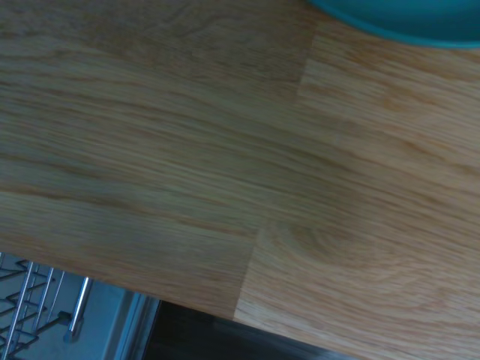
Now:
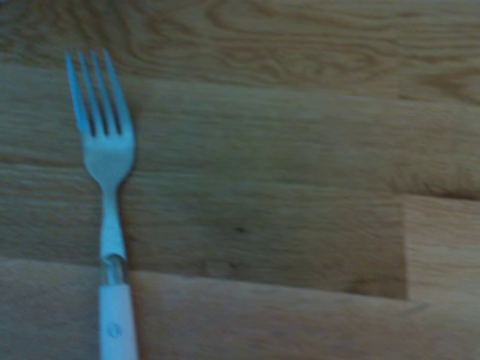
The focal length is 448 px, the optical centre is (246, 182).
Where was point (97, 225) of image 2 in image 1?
out of view
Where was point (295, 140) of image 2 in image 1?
out of view
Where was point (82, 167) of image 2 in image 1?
out of view
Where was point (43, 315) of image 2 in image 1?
out of view
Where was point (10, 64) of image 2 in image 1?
out of view
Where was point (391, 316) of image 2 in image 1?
out of view
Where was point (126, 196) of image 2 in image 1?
out of view
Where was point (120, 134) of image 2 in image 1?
out of view
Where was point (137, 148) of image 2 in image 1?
out of view
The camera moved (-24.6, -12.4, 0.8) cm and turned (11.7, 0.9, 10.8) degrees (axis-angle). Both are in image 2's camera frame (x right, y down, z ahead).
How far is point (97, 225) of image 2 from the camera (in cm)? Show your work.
In image 1: out of view, so can't triangulate
Estimated depth ~ 23.3 cm
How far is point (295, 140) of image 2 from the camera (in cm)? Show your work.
In image 1: out of view, so can't triangulate
Estimated depth ~ 24.4 cm
